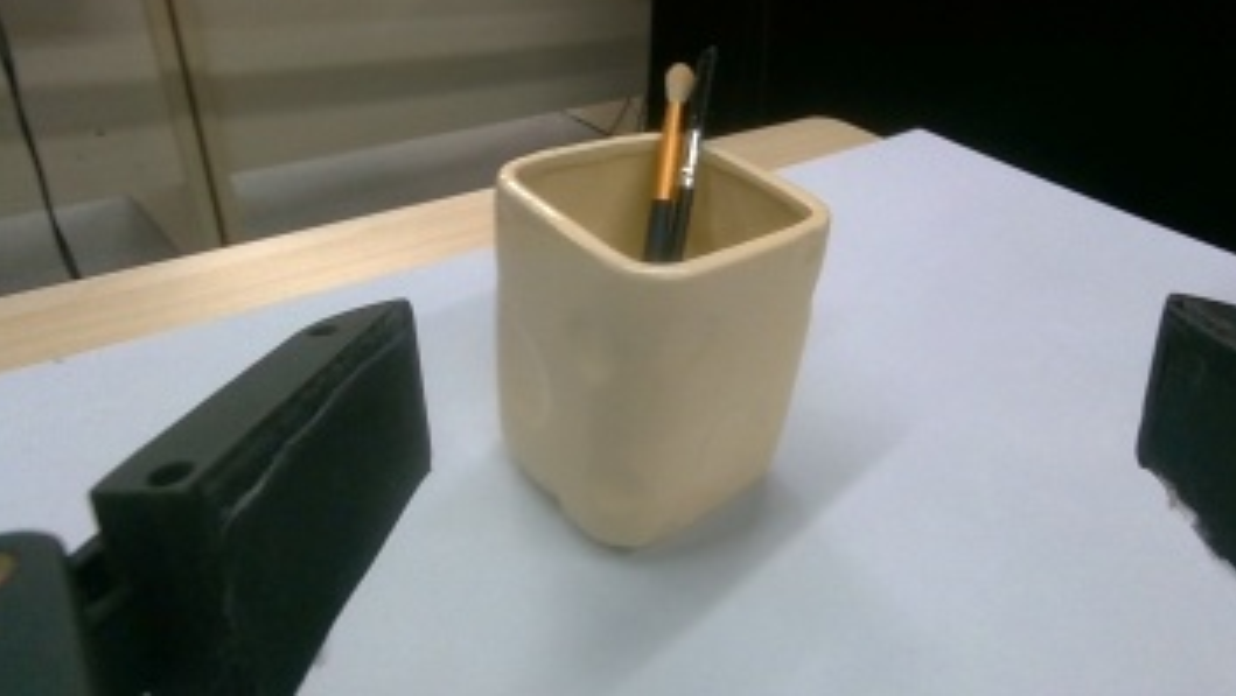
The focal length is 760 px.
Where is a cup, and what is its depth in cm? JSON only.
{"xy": [649, 351], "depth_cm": 19.7}
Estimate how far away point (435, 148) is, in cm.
181.5
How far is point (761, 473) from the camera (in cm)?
27.2
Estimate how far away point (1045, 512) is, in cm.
28.6
